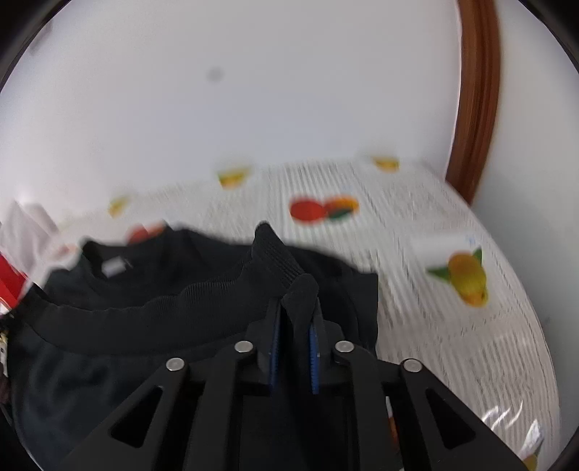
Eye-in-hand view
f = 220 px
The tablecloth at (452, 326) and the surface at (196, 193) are 35 cm apart.
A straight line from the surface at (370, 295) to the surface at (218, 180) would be 28 cm long.
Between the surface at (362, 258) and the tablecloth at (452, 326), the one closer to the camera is the tablecloth at (452, 326).
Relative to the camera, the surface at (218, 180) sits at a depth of 32 cm.
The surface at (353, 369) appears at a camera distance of 6 cm.
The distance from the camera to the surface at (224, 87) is 23 cm.
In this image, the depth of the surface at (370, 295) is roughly 15 cm.
